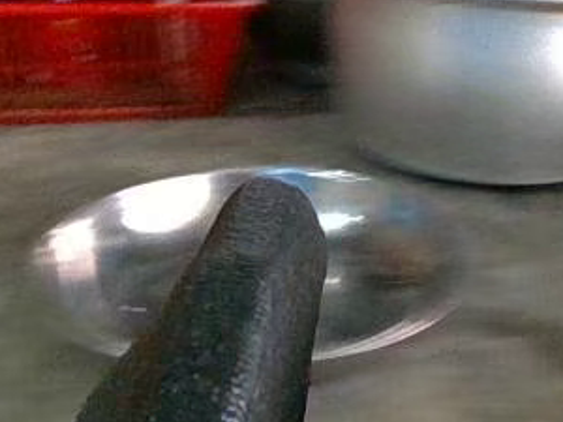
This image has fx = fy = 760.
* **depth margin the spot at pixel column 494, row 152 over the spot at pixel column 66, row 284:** 11.6 centimetres
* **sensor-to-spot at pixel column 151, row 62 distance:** 53.3 centimetres
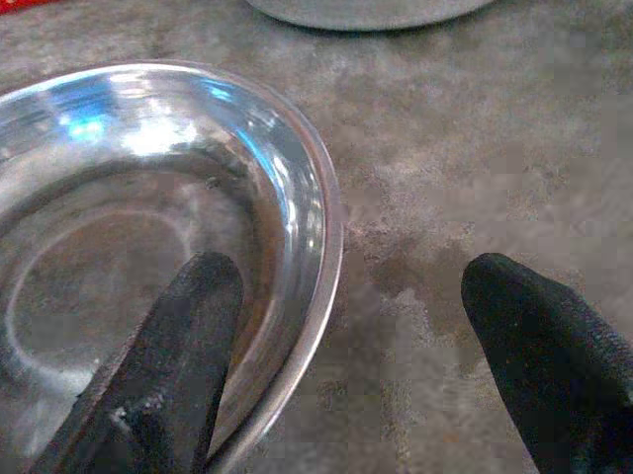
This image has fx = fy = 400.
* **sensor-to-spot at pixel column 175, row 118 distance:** 15.7 centimetres
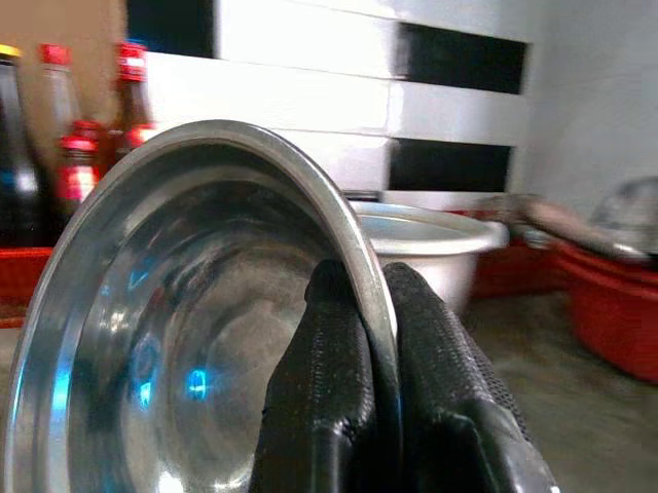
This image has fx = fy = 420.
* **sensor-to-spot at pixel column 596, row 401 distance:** 33.8 centimetres
